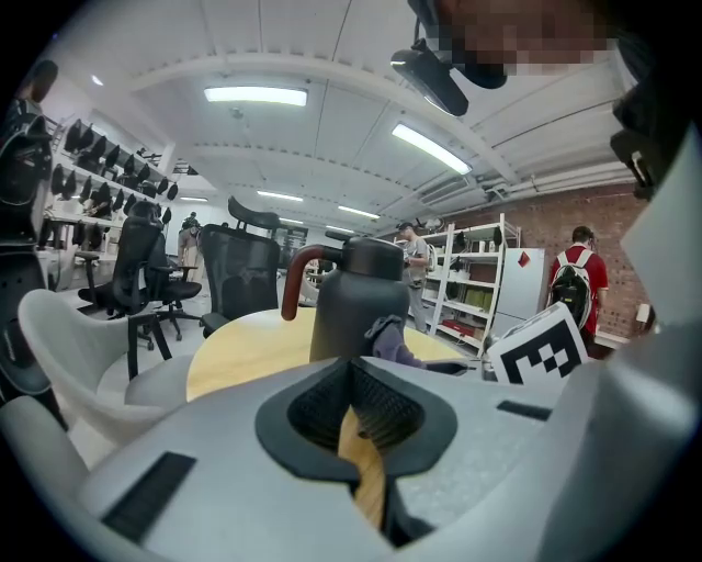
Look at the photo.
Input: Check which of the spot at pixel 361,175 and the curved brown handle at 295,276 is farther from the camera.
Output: The spot at pixel 361,175
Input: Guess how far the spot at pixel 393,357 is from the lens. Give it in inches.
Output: 6.4 in
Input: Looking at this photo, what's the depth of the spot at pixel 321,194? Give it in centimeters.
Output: 443.9 cm
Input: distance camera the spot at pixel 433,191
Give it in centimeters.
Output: 287.3 cm
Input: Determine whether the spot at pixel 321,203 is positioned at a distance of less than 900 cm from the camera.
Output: Yes
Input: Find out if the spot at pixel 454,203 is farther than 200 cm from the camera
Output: Yes
